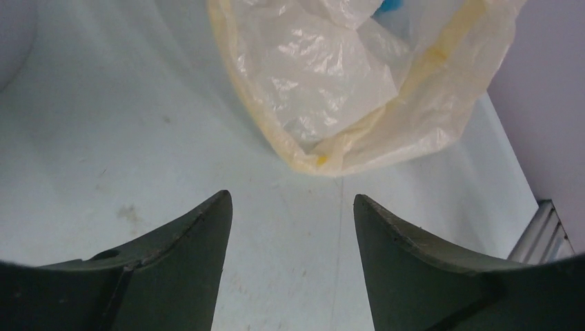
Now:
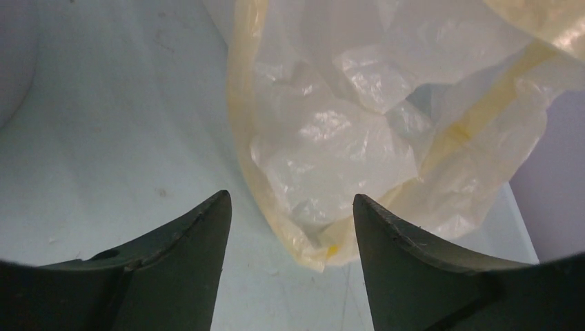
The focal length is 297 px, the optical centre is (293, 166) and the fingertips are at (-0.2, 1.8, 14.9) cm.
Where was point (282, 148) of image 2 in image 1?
[266, 67]
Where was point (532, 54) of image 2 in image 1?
out of view
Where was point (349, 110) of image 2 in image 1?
[321, 26]
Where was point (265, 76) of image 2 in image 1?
[243, 2]
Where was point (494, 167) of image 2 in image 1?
[470, 82]
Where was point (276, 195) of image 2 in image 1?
[267, 114]
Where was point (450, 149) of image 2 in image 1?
[429, 71]
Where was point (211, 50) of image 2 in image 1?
out of view
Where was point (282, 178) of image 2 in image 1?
[270, 97]
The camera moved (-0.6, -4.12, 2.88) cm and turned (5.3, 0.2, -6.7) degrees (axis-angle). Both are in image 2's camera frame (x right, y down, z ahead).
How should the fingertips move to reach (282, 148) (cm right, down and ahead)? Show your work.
In image 1: (266, 67)
Lens distortion: small
Without the rotation = (266, 67) rotated by (-5.3, -0.2, 6.7) degrees = (276, 94)
Parallax in y = 94 − 148 = -54 px
Pixels from centre = 94 − 166 = -72 px
Depth = (focal length × move down − pixels from centre × move ahead) / parallax = (297 × (-4.12) − (-72) × 2.88) / (-54) = (-1223.64 − (-207.36)) / (-54) = -1016.28 / (-54) = 18.8 cm
Right of the camera = (x − centre x) × depth / focal length = (282 − 293) × 18.8 / 297 = -0.7 cm
Down from the camera = (y − centre y) × depth / focal length = (148 − 166) × 18.8 / 297 = -1.1 cm
Offset = (right, down, depth) − fingertips = (-0.7, -1.1, 18.8) − (-0.2, 1.8, 14.9) = (-0.5, -2.9, 3.9) cm
Between the fingers? no
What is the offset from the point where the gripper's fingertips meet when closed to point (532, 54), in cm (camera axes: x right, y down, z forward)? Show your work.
In image 1: out of view, so can't triangulate
Estimated depth ≈ 26.2 cm
Right of the camera ≈ 21.3 cm
Down from the camera ≈ -10.0 cm
Offset = (right, down, depth) − fingertips = (21.3, -10.0, 26.2) − (-0.2, 1.8, 14.9) = (21.5, -11.8, 11.3) cm
Between the fingers? no
